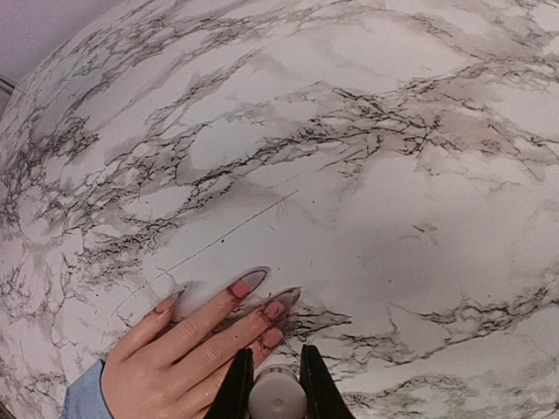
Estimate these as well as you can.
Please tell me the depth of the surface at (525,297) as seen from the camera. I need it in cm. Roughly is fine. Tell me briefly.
Relative to the camera, the surface at (525,297) sits at a depth of 12 centimetres.
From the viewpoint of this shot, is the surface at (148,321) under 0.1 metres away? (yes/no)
no
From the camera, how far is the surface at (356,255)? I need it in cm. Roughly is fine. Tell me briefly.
Along the camera's viewing axis, the surface at (356,255) is 17 centimetres out.
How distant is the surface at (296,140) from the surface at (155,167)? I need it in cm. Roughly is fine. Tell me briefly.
The distance of the surface at (155,167) from the surface at (296,140) is about 12 centimetres.
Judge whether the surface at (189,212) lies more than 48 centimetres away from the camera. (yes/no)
no
